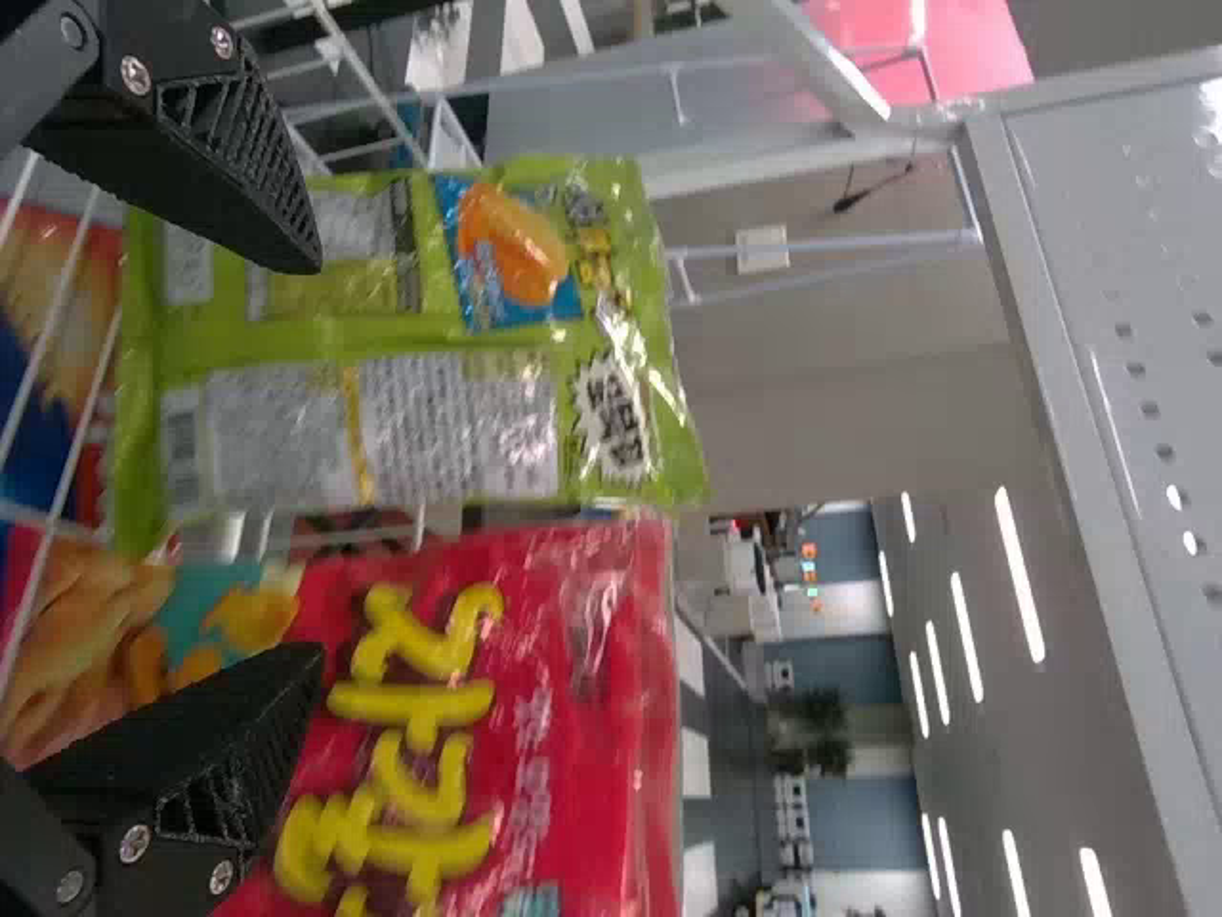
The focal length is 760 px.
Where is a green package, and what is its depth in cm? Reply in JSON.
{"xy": [478, 352], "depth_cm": 28.9}
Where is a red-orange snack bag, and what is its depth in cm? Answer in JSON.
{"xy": [485, 774], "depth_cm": 20.9}
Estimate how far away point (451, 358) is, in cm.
28.7
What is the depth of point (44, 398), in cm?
28.7
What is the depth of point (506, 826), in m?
0.205
